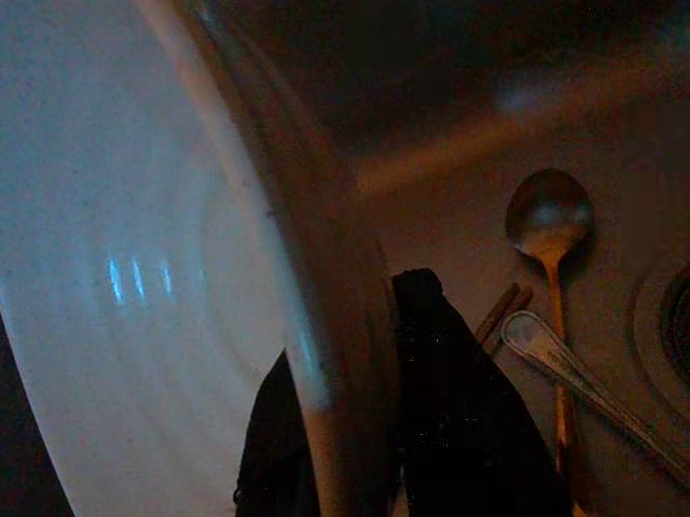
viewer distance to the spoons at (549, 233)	25.4 cm.
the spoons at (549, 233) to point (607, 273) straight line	3.8 cm.
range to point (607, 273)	23.7 cm.
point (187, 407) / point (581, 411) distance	19.2 cm.
